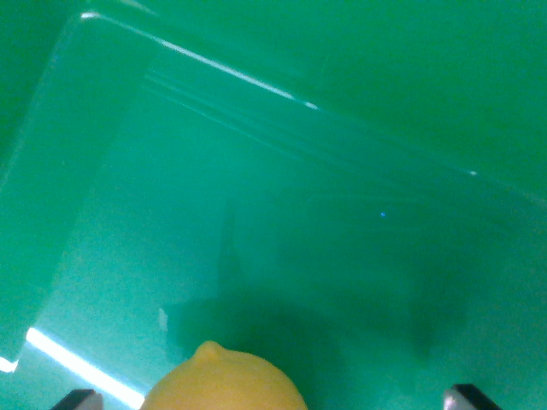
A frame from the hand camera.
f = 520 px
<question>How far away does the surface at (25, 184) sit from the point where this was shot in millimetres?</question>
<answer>~181 millimeters.</answer>
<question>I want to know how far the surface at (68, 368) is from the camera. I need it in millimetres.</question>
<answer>~180 millimeters.</answer>
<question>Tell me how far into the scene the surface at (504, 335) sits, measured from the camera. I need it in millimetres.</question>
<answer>~170 millimeters.</answer>
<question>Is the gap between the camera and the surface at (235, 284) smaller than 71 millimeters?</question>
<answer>No.</answer>
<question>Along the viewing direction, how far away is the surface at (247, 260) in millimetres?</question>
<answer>~176 millimeters.</answer>
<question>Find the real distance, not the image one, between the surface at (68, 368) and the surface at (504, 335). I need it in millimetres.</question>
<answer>~145 millimeters.</answer>
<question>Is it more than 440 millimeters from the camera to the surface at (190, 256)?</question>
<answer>No.</answer>
